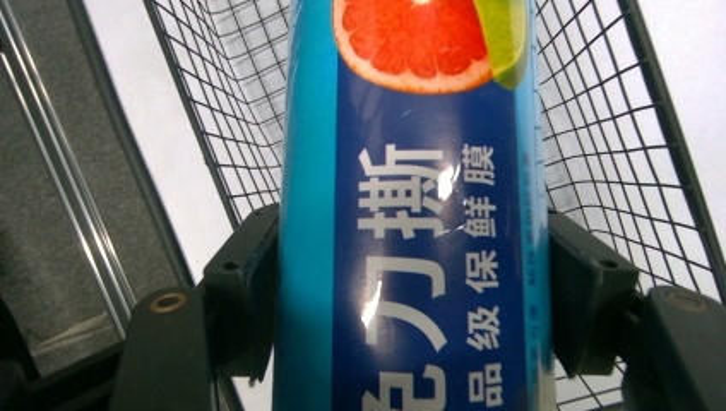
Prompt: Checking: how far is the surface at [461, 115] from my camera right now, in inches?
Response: 2.5 inches

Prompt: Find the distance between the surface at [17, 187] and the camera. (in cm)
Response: 92.9 centimeters

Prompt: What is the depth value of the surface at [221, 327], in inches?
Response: 2.9 inches

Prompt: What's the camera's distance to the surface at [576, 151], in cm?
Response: 19.0 centimeters

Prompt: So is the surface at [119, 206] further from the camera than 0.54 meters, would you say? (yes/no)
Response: Yes

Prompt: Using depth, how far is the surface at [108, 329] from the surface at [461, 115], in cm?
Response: 113.9 centimeters

